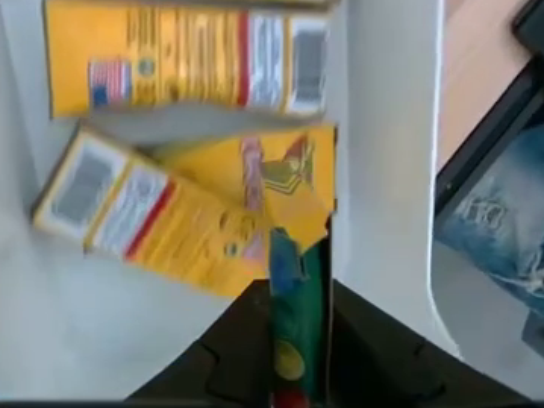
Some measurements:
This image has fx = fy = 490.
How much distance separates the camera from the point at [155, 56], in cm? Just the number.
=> 15.7
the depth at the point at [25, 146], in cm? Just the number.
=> 16.8
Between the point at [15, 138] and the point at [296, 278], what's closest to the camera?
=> point at [296, 278]
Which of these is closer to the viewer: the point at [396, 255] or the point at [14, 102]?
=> point at [14, 102]
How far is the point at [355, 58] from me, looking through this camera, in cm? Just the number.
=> 19.1
